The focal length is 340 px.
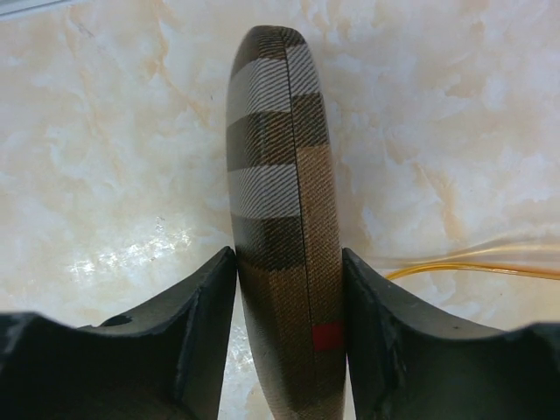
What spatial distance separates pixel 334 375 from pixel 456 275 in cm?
10.7

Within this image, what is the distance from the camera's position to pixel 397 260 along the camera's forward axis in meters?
0.180

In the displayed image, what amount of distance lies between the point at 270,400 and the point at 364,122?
131mm

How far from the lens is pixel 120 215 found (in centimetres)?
16.1

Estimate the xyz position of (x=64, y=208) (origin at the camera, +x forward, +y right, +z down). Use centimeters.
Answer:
(15.7, -10.2, -0.1)

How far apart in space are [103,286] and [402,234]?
0.151 meters

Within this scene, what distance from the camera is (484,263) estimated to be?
18.7 centimetres

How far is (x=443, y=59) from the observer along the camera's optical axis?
0.567ft

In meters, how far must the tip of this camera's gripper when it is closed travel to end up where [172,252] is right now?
0.057

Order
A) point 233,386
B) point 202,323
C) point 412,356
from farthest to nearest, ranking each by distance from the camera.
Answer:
1. point 233,386
2. point 202,323
3. point 412,356

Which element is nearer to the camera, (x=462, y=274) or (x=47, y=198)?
(x=47, y=198)

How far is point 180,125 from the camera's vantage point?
0.525 feet

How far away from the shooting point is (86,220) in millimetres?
159

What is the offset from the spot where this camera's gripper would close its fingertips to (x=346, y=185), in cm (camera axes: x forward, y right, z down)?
(2.4, 3.1, -3.2)

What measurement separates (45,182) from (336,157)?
13.7 cm

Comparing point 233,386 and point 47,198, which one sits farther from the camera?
point 233,386

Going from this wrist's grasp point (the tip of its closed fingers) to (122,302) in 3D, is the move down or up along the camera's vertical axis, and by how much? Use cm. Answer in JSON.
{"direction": "down", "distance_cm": 2.5}

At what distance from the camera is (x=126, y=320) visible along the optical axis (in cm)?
7.1

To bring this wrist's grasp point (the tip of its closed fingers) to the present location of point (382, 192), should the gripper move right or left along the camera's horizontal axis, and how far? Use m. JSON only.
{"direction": "right", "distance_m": 0.050}

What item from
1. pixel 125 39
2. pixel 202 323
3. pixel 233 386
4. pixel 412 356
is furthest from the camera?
pixel 233 386

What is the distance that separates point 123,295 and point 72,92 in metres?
0.097

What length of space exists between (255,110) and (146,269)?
10.3cm

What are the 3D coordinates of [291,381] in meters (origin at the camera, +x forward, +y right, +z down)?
(0.112, 0.002, 0.056)

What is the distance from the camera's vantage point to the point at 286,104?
4.02 inches

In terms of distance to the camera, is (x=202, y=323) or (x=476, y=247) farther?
(x=476, y=247)

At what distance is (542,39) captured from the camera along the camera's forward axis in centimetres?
17.9

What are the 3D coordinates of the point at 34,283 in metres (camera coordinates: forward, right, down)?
(0.159, -0.118, 0.034)
